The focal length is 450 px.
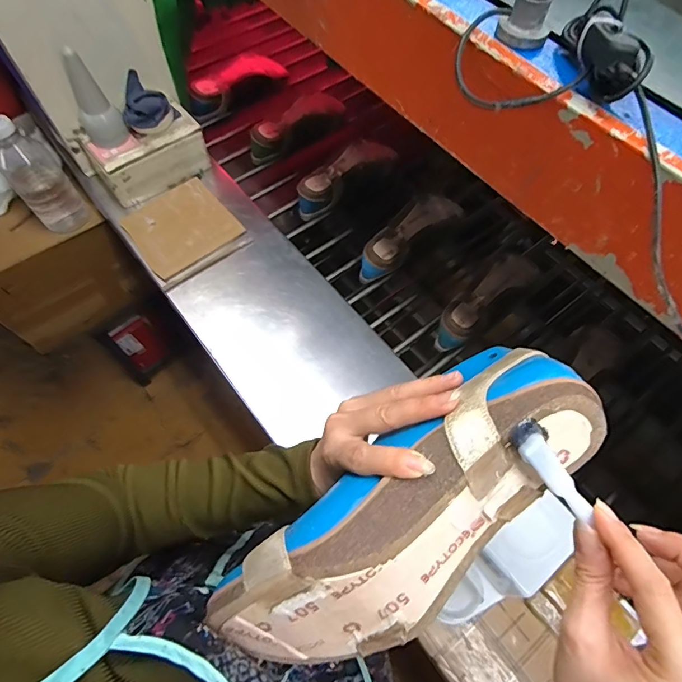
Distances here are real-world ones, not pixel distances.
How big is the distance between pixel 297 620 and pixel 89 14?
912 mm

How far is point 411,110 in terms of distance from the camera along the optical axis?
0.426 meters

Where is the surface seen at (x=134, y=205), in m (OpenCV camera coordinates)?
(-0.402, -0.264, 0.868)

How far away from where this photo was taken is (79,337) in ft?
5.139

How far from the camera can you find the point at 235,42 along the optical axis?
47.68 inches

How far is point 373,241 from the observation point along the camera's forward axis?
32.36 inches

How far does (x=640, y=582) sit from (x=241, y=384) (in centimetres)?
59.6

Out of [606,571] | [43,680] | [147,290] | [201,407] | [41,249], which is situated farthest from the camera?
[201,407]

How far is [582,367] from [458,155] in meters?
0.468

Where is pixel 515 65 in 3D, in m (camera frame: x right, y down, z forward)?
(0.122, -0.192, 0.312)

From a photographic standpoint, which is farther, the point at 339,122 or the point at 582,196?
the point at 339,122

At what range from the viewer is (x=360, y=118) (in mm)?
1139

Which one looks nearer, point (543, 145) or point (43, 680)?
point (43, 680)

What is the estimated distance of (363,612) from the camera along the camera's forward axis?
9.73 inches

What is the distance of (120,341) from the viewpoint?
4.432 feet

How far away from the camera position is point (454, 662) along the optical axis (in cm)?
54.3

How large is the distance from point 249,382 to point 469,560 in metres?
0.520

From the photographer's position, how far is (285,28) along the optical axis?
1249mm

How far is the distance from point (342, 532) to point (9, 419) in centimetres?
172.5

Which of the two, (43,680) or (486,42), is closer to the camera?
(43,680)

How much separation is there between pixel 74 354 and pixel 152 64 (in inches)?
43.29

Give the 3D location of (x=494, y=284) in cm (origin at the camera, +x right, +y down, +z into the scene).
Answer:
(26.8, -9.9, 78.0)

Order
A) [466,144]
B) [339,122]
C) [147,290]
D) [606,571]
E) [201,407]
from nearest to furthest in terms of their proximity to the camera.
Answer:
[606,571], [466,144], [339,122], [147,290], [201,407]
